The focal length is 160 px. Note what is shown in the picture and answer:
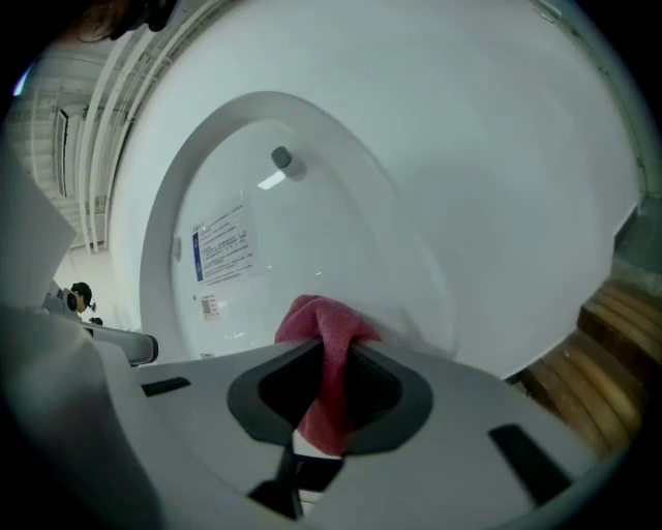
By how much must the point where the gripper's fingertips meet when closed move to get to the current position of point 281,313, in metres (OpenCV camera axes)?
(-0.049, 0.002, 0.056)

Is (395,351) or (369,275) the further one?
(369,275)

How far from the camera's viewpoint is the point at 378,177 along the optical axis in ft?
0.44

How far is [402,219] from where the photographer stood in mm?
130

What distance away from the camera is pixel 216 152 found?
198 mm

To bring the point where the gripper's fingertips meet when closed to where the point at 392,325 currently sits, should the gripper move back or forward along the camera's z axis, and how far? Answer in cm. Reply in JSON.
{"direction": "forward", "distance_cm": 2.7}

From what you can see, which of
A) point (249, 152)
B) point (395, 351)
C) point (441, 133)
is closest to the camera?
point (395, 351)

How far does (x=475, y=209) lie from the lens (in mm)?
112

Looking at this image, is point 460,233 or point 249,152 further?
point 249,152

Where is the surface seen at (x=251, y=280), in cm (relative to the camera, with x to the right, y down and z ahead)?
(-9.7, 2.1, 17.3)

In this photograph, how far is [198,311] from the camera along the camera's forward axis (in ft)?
0.68

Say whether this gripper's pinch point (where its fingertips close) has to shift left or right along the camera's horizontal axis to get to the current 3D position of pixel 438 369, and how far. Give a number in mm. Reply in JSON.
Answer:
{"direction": "right", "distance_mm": 56}

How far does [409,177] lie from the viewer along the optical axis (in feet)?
0.42

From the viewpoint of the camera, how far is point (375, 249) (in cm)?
13.6

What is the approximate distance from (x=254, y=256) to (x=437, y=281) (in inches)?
7.55

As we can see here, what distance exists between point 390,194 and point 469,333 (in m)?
0.15

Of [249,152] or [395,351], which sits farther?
[249,152]

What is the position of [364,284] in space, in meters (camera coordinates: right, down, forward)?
(0.029, 0.019, 0.139)

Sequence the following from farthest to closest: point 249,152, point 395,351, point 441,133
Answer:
point 249,152, point 441,133, point 395,351

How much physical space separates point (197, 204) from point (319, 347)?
29.4cm

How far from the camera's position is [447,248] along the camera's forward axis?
0.12 metres

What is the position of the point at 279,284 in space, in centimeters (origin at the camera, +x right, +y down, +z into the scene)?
(-5.7, 2.3, 16.2)

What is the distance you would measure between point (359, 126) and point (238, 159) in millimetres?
171

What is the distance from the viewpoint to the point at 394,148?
0.425 feet

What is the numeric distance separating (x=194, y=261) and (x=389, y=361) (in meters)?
0.29

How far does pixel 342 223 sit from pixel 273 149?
13.6 cm

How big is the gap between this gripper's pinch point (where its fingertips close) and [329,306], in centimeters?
2.2
